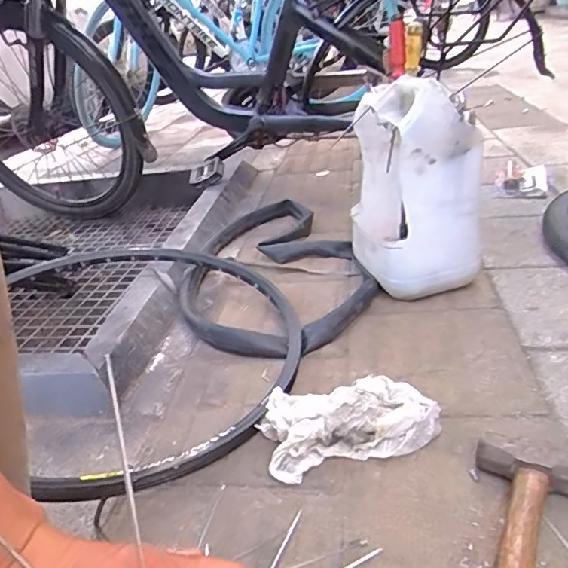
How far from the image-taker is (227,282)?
1.046 meters

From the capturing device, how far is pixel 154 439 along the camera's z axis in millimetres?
676

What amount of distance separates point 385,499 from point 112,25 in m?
2.186

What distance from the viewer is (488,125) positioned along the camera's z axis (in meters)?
2.096

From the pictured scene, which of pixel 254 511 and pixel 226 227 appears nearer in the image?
pixel 254 511

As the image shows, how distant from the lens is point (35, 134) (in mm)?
1485

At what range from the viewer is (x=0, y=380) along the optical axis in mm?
379

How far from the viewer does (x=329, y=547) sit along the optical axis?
1.656ft

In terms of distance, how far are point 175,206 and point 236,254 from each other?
550 millimetres

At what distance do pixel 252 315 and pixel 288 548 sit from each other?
454 mm

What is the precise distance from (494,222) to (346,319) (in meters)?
0.509

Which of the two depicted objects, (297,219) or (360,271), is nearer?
(360,271)

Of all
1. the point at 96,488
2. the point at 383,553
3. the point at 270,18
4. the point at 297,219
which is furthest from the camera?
the point at 270,18

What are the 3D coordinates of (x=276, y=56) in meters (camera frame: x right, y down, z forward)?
(-0.022, -0.620, 1.411)

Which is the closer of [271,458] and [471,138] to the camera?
[271,458]

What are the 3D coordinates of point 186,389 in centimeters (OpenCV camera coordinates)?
(-14.3, 15.4, 75.8)

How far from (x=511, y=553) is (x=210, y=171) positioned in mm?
1221

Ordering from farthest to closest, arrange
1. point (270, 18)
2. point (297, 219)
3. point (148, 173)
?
1. point (270, 18)
2. point (148, 173)
3. point (297, 219)

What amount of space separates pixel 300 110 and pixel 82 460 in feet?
3.734

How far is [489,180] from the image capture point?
4.236 feet

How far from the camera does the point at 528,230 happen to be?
103.9 centimetres

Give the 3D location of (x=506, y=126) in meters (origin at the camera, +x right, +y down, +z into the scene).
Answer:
(0.836, -0.590, 1.943)

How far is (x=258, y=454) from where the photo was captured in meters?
0.619
